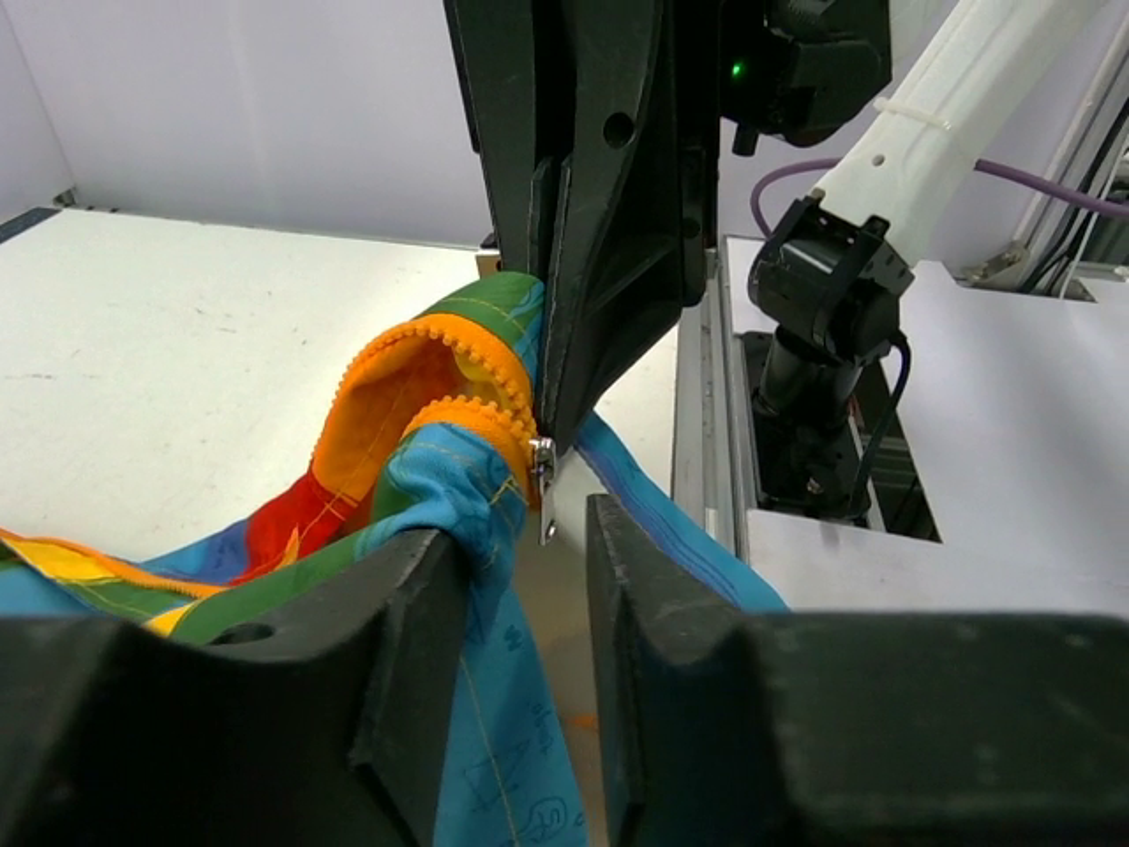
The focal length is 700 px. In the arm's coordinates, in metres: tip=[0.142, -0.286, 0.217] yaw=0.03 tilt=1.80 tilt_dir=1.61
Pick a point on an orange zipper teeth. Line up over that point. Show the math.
Orange zipper teeth: pixel (463, 353)
Going straight down, the gripper lands at: (526, 508)
Gap right in the picture ≈ -0.015 m
Gap up in the picture ≈ 0.023 m
Picture right, in the arm's axes = (cos(yaw), sin(yaw)) = (cos(0.03), sin(0.03)) = (1.000, 0.030)
Picture up, in the arm's axes = (-sin(yaw), cos(yaw)) = (-0.030, 1.000)
Move = gap right * picture right + gap up * picture up = -0.015 * (1.000, 0.030) + 0.023 * (-0.030, 1.000) = (-0.016, 0.023) m
Goal = tip + move = (0.142, -0.286) + (-0.016, 0.023) = (0.126, -0.263) m
Distance to move = sqrt((-0.016)^2 + 0.023^2) = 0.028 m
Lined up to begin with (within 0.02 m)? 0.028 >= 0.02, so no
